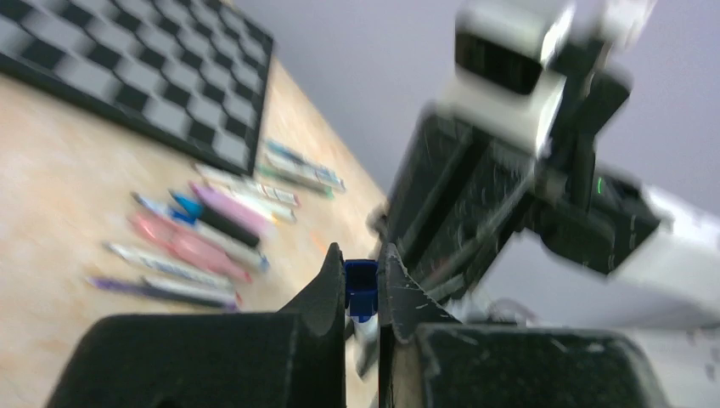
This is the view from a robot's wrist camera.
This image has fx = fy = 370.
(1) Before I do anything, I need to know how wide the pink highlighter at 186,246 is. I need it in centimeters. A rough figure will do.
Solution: 3 cm.
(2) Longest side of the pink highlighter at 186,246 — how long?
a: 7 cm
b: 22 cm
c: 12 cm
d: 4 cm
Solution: c: 12 cm
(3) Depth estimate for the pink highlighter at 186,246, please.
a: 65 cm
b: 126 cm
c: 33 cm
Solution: c: 33 cm
